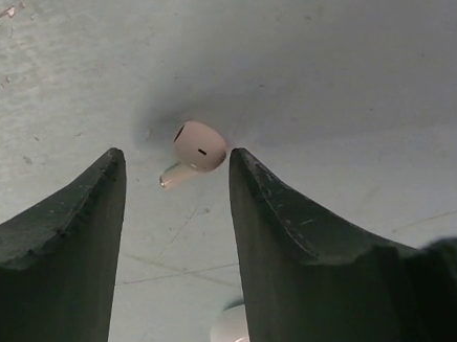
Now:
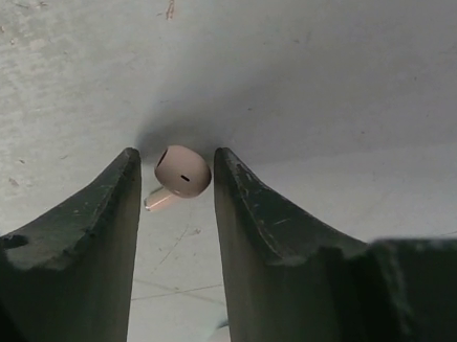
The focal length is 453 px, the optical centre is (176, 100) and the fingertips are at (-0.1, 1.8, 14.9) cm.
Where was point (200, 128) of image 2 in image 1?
[214, 104]
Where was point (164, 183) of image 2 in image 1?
[181, 157]
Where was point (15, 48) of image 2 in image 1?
[34, 24]
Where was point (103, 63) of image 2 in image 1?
[120, 39]
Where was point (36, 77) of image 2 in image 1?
[54, 53]
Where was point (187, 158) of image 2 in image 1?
[204, 133]
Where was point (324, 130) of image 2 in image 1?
[334, 107]
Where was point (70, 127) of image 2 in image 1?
[86, 103]
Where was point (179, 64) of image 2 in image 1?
[195, 40]
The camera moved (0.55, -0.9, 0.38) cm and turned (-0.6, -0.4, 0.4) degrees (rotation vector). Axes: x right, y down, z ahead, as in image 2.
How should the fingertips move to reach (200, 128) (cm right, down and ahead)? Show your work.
Same point in image 1: (214, 104)
Lens distortion: small
Corrected for the turn = (214, 104) rotated by (0.6, 0.4, -0.4) degrees = (217, 99)
Disparity in y = 99 - 128 = -29 px
Pixels from centre = 99 - 100 = -1 px
Depth = (focal length * move down - pixels from centre * move ahead) / disparity = (453 * (-0.9) - (-1) * 0.38) / (-29) = (-407.7 - (-0.38)) / (-29) = -407.32 / (-29) = 14.0 cm
Right of the camera = (x - centre x) * depth / focal length = (200 - 176) * 14.0 / 453 = 0.7 cm
Down from the camera = (y - centre y) * depth / focal length = (128 - 100) * 14.0 / 453 = 0.9 cm
From the fingertips = (right, down, depth) - fingertips = (0.7, 0.9, 14.0) - (-0.1, 1.8, 14.9) = (0.8, -0.9, -0.9) cm
Would the fingertips close on that exact spot? maybe
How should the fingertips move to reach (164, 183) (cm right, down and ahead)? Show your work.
Same point in image 1: (181, 157)
Lens distortion: small
Corrected for the turn = (181, 157) rotated by (0.6, 0.4, -0.4) degrees = (185, 152)
Disparity in y = 152 - 183 = -31 px
Pixels from centre = 152 - 100 = 52 px
Depth = (focal length * move down - pixels from centre * move ahead) / disparity = (453 * (-0.9) - 52 * 0.38) / (-31) = (-407.7 - 19.76) / (-31) = -427.46 / (-31) = 13.8 cm
Right of the camera = (x - centre x) * depth / focal length = (164 - 176) * 13.8 / 453 = -0.4 cm
Down from the camera = (y - centre y) * depth / focal length = (183 - 100) * 13.8 / 453 = 2.5 cm
From the fingertips = (right, down, depth) - fingertips = (-0.4, 2.5, 13.8) - (-0.1, 1.8, 14.9) = (-0.3, 0.7, -1.1) cm
Would the fingertips close on that exact spot? yes
